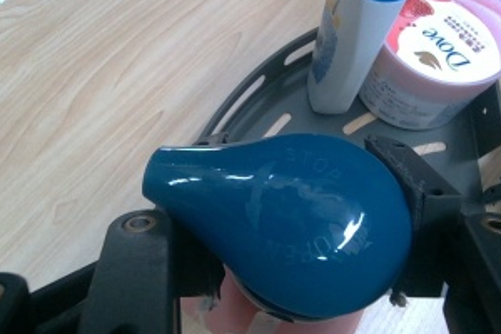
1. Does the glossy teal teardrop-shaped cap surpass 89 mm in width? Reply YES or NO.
NO
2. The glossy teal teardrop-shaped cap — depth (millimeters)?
73
